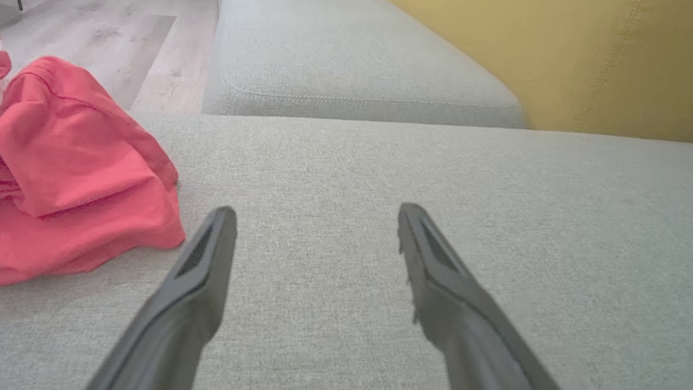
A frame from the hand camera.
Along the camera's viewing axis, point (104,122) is 26.7 centimetres out.
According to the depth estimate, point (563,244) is 33.4 centimetres from the camera.
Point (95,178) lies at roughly 25.0 centimetres from the camera.
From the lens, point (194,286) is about 7.8 centimetres away.
